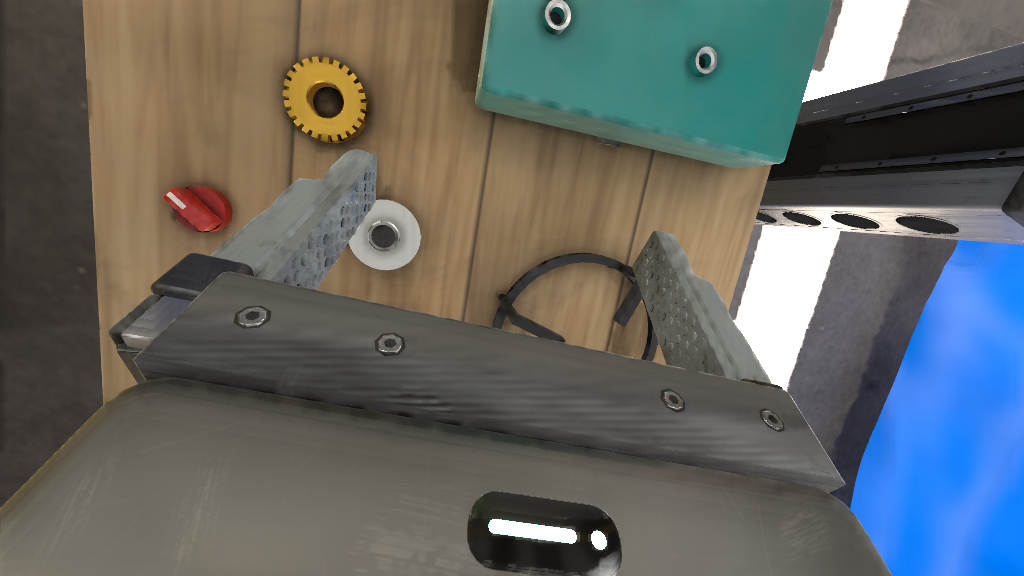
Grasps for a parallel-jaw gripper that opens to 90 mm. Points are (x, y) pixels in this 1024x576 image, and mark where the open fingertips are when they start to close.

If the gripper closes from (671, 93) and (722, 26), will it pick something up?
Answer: Yes

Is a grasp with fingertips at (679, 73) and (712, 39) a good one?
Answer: Yes

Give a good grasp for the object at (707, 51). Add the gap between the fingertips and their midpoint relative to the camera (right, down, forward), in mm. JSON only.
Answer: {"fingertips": [[692, 36], [707, 91]], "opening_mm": 40, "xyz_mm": [143, -170, 280]}

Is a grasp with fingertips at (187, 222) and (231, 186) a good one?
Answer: Yes

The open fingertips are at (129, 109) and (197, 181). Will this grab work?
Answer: No

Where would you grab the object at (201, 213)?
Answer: [[179, 171], [238, 237]]

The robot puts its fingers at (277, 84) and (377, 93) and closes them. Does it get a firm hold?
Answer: Yes

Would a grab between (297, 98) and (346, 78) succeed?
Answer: No

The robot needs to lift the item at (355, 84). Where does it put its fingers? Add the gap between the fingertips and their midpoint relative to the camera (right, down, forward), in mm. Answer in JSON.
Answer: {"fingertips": [[297, 141], [362, 64]], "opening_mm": 81, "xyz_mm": [-147, -149, 299]}

